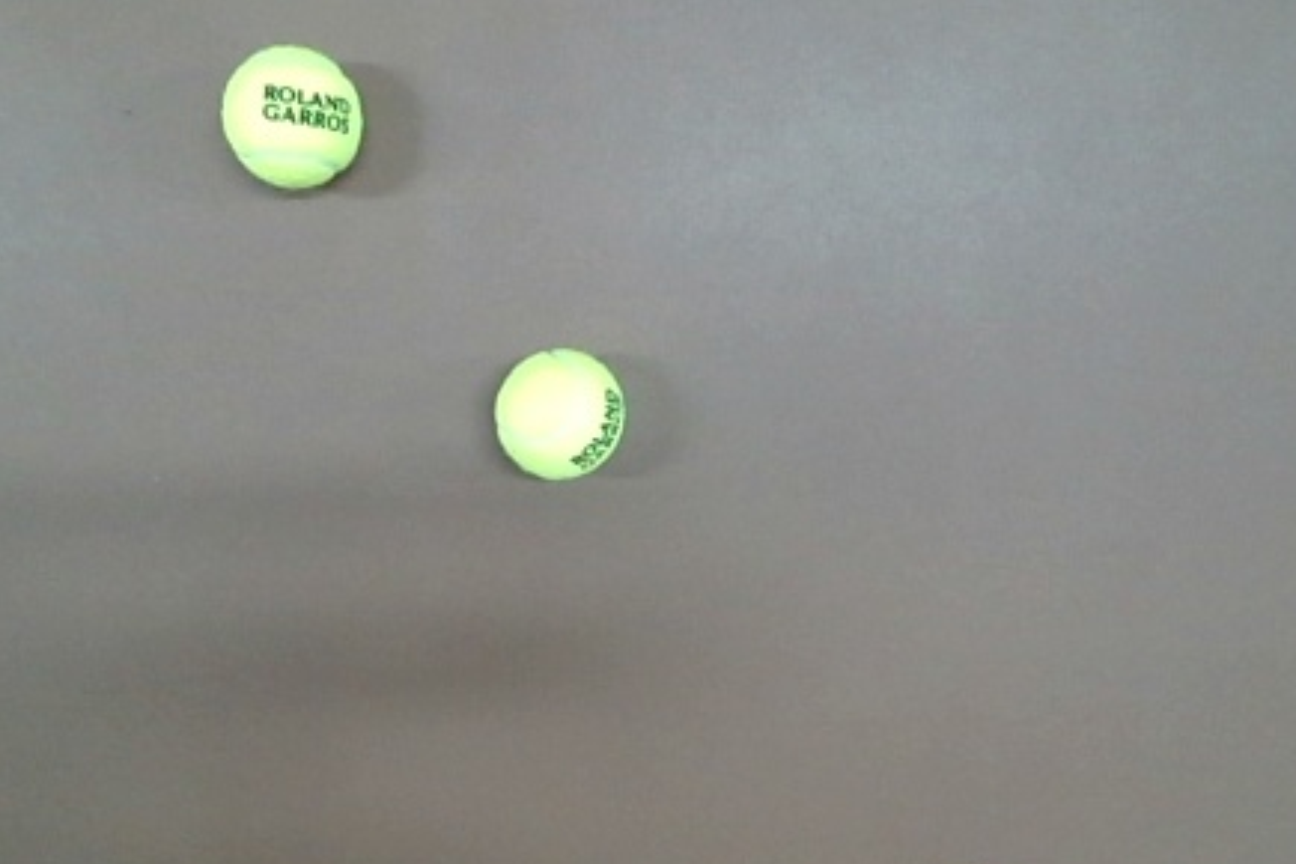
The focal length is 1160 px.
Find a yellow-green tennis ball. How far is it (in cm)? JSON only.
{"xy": [293, 117], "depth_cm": 55.5}
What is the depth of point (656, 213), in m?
0.622
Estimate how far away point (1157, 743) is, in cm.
66.6
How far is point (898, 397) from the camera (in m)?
0.636
